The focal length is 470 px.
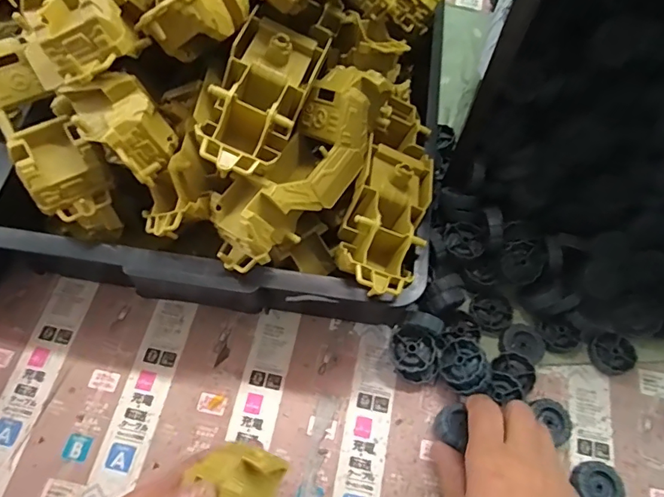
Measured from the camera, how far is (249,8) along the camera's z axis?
1.076 feet

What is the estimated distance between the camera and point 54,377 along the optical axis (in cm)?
39.9

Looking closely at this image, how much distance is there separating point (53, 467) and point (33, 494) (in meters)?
0.022

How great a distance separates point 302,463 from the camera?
1.242ft

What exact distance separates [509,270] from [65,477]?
41.4 centimetres

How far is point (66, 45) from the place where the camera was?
295mm

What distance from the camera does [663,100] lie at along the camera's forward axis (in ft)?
1.350

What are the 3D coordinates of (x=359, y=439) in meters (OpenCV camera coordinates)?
(0.023, 0.161, 0.390)

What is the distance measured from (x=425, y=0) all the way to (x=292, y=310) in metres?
0.307

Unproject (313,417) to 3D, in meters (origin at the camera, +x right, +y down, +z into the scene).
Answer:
(-0.016, 0.144, 0.397)

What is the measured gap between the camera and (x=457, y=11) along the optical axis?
0.658m

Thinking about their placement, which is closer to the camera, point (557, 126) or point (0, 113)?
point (0, 113)

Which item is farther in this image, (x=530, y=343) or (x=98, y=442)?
(x=530, y=343)

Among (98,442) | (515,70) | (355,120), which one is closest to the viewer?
(355,120)

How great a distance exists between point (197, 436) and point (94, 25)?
1.003 feet

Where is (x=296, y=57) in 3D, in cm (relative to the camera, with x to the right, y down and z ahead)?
(-2.5, -13.2, 33.7)

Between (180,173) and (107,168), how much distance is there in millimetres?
55

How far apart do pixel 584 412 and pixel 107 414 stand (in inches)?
16.13

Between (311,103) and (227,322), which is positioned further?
(227,322)

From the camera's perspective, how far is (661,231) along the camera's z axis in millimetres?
442

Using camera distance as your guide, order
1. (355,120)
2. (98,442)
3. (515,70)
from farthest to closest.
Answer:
(515,70) > (98,442) > (355,120)

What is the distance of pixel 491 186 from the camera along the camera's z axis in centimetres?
44.9

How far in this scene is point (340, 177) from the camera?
34.5cm
